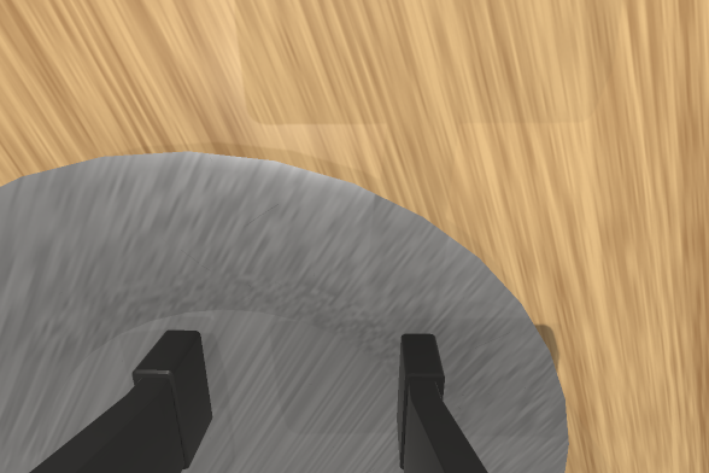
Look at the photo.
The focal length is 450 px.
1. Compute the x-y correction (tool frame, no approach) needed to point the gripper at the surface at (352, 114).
1.3 cm right and 6.1 cm up.
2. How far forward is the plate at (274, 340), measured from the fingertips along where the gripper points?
Roughly 0.7 cm.
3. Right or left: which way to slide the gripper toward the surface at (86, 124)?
Left, as far as I can tell.
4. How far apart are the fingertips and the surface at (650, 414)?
Roughly 10.8 cm.
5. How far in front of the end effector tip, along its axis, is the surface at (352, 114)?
1.2 cm or so.
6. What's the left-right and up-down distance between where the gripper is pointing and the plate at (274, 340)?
I'd say 0.8 cm left and 0.6 cm up.
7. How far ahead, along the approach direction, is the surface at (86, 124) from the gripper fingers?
About 0.9 cm.
